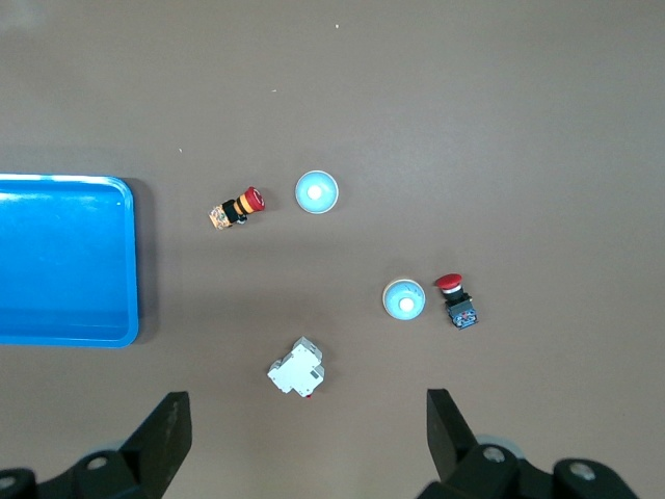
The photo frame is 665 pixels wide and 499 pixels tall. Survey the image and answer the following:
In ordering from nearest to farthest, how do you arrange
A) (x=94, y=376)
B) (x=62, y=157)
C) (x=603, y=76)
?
(x=603, y=76), (x=62, y=157), (x=94, y=376)

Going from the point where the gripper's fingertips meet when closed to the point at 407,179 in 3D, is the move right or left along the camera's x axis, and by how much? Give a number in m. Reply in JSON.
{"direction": "right", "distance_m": 0.120}

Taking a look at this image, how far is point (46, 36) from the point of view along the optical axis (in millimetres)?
589

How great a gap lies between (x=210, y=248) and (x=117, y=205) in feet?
0.514

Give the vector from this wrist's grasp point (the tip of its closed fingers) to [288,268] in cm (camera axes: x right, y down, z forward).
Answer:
(-6.1, -3.3, 46.1)

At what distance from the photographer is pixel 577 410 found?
63.9 cm

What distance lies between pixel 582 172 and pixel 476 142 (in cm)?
16.3

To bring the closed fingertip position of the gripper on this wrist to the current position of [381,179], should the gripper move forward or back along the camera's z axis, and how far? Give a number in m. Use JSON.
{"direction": "forward", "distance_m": 0.438}

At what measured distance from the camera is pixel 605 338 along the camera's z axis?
24.47 inches

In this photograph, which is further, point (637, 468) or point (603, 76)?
point (637, 468)

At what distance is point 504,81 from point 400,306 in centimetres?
35.9

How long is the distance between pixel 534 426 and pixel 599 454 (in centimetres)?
11.6

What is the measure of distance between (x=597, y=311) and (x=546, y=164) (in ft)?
0.793

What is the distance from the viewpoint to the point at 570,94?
576 mm

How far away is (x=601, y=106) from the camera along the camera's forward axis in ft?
1.892

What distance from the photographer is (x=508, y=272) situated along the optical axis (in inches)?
24.17

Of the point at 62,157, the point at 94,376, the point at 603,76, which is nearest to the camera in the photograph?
the point at 603,76

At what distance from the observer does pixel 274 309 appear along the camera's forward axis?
0.634 m

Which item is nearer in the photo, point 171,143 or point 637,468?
point 171,143

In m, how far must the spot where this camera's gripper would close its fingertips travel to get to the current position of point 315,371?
0.468

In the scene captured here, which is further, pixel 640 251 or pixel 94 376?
pixel 94 376

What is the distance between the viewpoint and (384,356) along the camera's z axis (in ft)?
2.094

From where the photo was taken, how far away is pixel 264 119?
0.596 meters

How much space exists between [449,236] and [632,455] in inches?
18.50

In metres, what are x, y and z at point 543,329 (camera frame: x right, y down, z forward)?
(0.326, 0.121, 0.623)

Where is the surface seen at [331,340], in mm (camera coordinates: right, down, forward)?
(-5, 141, 638)

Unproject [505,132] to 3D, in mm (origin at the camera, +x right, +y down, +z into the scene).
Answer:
(250, -174, 587)
